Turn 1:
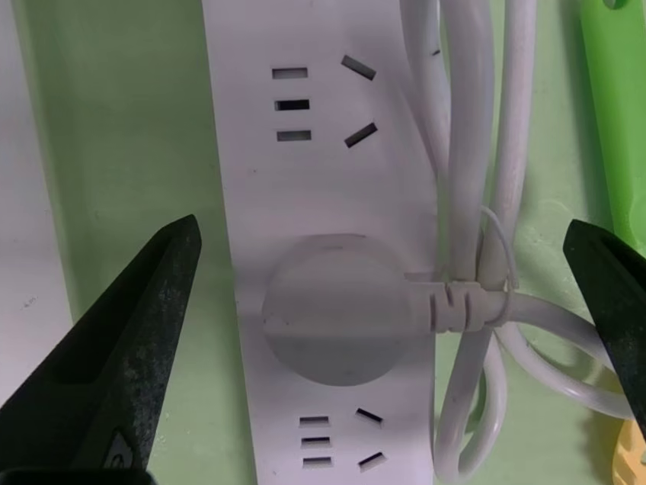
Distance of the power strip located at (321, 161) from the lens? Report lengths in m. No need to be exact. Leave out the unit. 0.11
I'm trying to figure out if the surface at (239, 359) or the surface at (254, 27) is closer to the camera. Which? surface at (254, 27)
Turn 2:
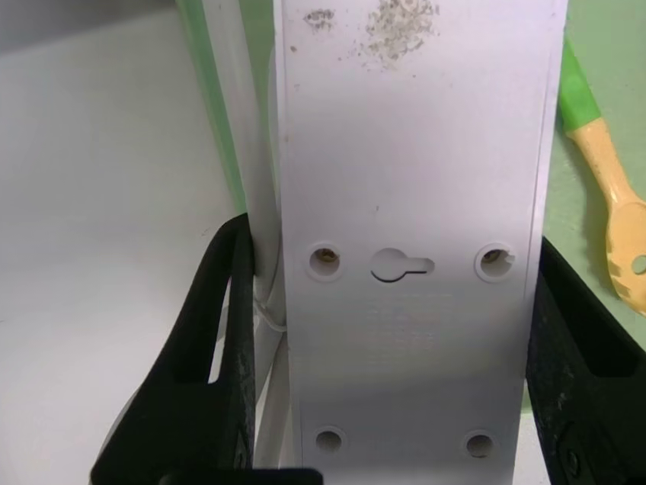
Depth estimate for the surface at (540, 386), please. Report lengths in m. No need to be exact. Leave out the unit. 0.10
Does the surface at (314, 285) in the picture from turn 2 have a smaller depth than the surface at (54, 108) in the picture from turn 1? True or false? true
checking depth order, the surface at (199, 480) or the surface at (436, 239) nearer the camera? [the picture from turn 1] surface at (436, 239)
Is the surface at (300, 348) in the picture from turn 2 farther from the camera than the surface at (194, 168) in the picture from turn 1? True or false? false
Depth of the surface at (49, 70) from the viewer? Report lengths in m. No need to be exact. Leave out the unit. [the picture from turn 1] 0.13
